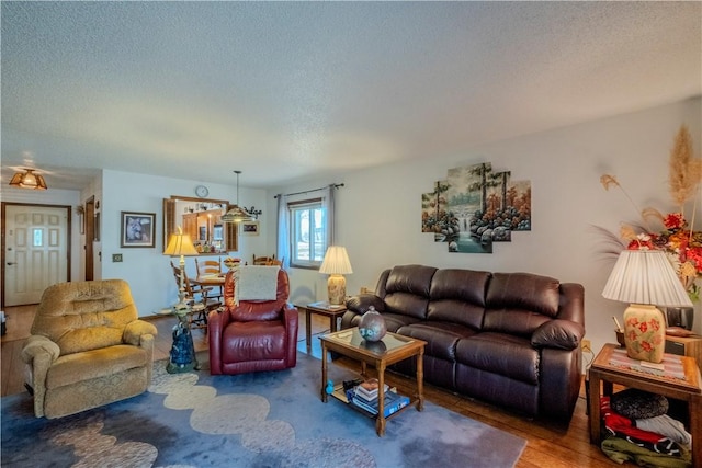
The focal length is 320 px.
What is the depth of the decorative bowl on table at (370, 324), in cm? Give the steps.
Edges: (372, 305), (372, 342)
Actual span ≈ 28.3 cm
Span in the image = 342 - 305 = 37 px
Depth = focal length * actual span / span in the image = 320 * 28.3 / 37 = 244.8 cm
